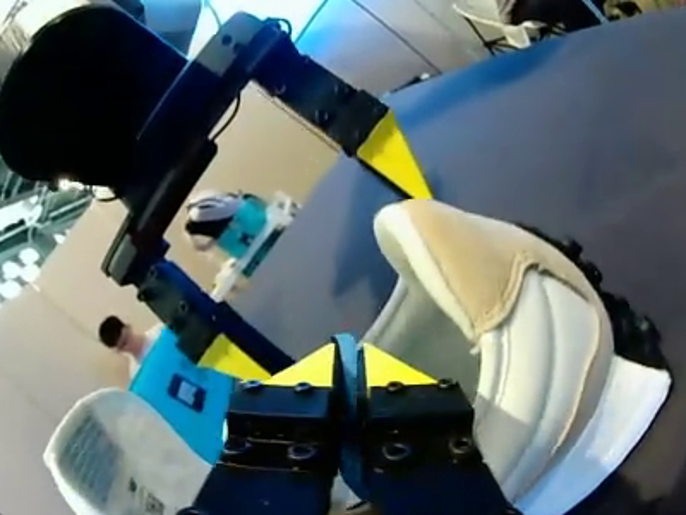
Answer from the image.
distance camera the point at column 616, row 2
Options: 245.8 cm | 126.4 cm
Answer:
126.4 cm
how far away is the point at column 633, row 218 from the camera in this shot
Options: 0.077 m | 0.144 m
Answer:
0.144 m
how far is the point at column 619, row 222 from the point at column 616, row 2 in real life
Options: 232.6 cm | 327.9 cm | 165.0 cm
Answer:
232.6 cm
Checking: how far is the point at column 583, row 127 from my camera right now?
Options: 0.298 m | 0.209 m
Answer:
0.209 m
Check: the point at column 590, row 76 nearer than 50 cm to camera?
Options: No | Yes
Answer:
Yes
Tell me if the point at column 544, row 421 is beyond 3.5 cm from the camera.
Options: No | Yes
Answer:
Yes
